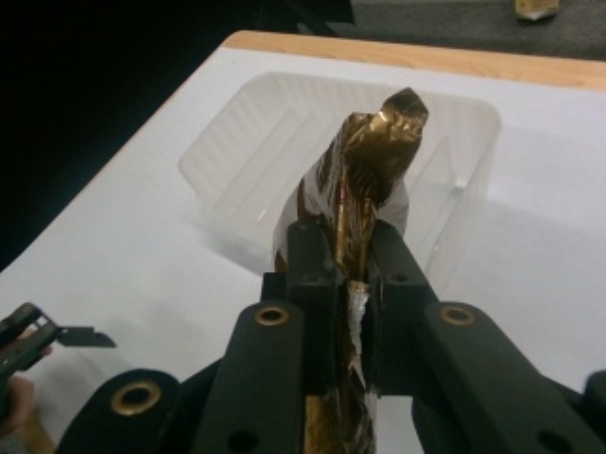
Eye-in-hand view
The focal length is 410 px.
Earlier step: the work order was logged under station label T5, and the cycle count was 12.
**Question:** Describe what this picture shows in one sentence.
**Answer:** A black gripper holds a shiny gold-brown wrapped item over a white table, with a translucent plastic tray behind it.

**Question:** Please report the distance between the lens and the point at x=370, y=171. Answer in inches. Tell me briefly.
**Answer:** Depth: 3.6 inches.

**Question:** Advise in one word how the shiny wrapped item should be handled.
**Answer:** Gently

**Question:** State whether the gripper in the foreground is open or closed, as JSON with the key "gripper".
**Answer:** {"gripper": "closed"}

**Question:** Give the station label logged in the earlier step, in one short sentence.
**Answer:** The station label was T5.

